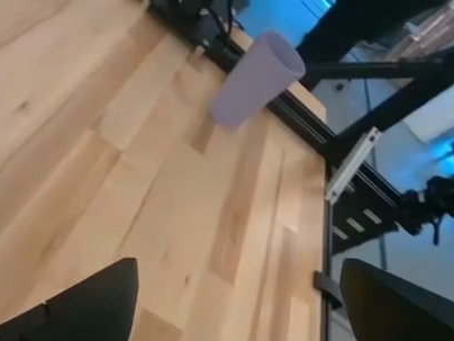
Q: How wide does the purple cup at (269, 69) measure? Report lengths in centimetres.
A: 6.5
